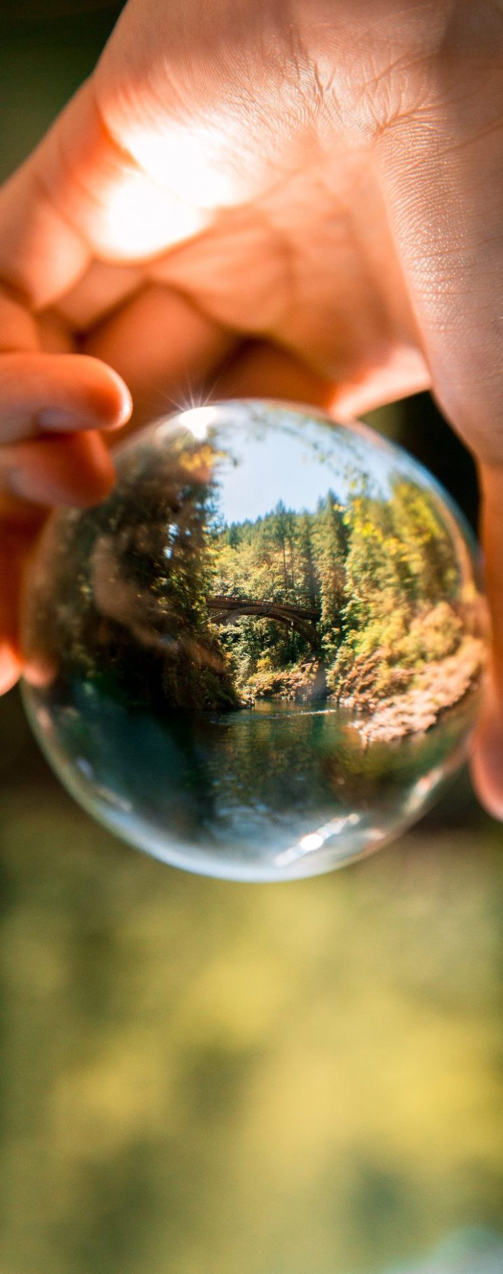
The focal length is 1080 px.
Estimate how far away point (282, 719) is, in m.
0.18
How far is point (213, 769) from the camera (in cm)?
18.3
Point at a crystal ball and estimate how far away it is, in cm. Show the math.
Pixel: (256, 641)
Opposite edges: (172, 863), (340, 427)
Apparent size = sqrt((340 - 172)^2 + (863 - 427)^2) = 467 px
Physical size ≈ 7.9 cm
Depth = focal length * physical size / apparent size = 1080 * 7.9 / 467 = 18.3 cm
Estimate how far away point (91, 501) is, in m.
0.20
